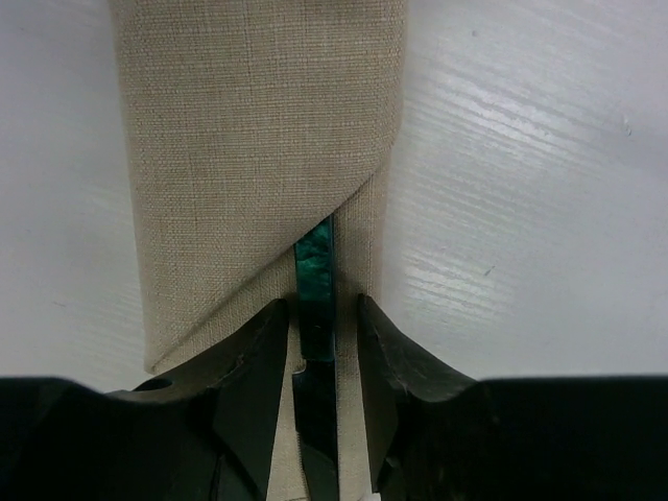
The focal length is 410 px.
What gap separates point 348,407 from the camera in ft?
0.55

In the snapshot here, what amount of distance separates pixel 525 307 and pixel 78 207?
177 millimetres

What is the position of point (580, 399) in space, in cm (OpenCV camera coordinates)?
(2.0, 1.2, 3.3)

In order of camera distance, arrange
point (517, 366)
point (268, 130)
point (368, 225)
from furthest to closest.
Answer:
point (517, 366), point (368, 225), point (268, 130)

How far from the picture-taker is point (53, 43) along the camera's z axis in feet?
0.44

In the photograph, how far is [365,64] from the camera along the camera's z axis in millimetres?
120

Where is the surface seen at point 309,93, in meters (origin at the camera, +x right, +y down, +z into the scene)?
(-0.008, -0.048, 0.122)

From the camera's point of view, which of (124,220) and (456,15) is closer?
(456,15)

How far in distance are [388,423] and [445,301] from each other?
10.8 cm

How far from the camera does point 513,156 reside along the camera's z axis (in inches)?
5.65

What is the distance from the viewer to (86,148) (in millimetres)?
146

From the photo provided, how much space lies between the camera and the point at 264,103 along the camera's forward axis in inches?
4.87

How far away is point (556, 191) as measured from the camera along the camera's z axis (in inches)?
5.80

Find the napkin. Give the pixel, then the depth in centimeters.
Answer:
[251, 125], 12.4 centimeters

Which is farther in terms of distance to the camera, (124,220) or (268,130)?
(124,220)

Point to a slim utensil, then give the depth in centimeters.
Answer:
(314, 266), 14.1 centimeters

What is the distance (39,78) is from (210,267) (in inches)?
3.39

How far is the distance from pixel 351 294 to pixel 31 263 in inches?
5.03

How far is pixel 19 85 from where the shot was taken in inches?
5.45
